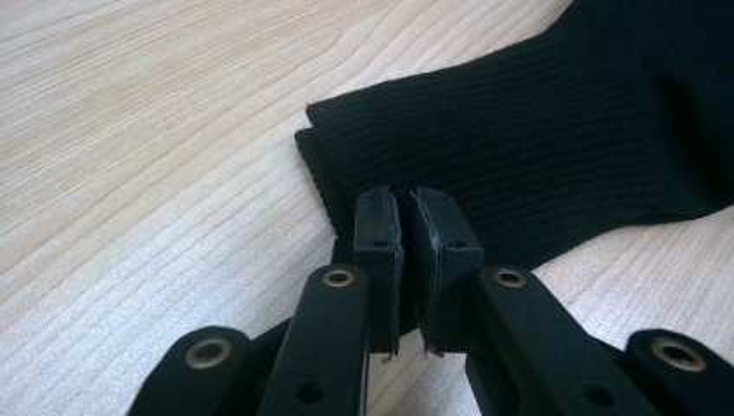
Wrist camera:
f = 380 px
Operator: In this picture, how far from the camera is pixel (494, 193) (mm)? Answer in JSON.
Robot: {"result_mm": 114}
Operator: What's the 3D distance pixel (215, 80) to pixel (284, 392) (mm)? Answer in JSON.
Robot: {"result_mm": 137}
Operator: How far away does pixel (284, 392) sit from the point where this was shot (mm)? Answer in JSON.
Robot: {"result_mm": 48}
Operator: In this image, which is closer: pixel (51, 89) or pixel (475, 196)? Answer in JSON.
Robot: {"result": "pixel (475, 196)"}
Operator: As seen in the photo, which lies farther from the camera: pixel (397, 182) or pixel (215, 80)? Answer in JSON.
Robot: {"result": "pixel (215, 80)"}
Operator: depth of pixel (272, 191)
(Unit: mm) Answer in JSON.
Robot: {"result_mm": 129}
Operator: How far is it from pixel (397, 182) over to pixel (475, 196) (mm)? Answer in JSON.
Robot: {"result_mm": 24}
